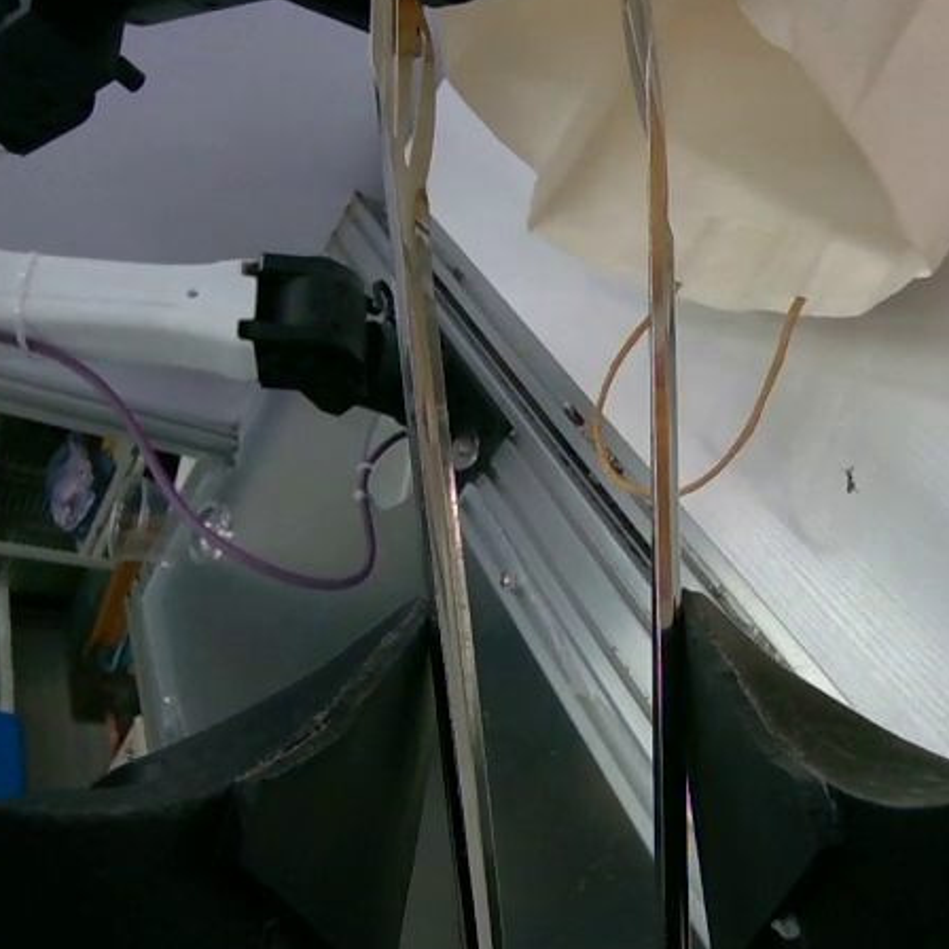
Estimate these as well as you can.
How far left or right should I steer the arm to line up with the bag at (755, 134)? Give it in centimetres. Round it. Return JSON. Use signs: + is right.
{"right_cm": 7}
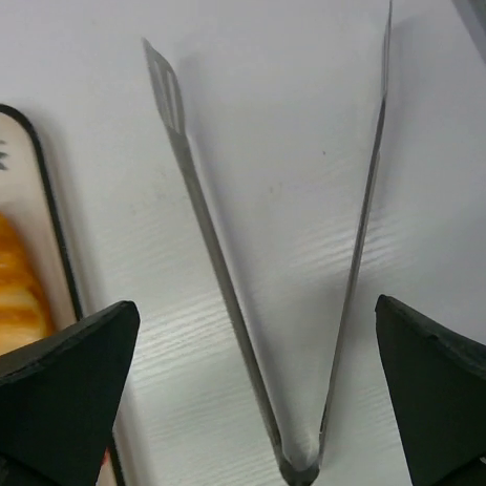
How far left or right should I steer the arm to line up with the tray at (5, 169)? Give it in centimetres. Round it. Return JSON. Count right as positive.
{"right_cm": -18}
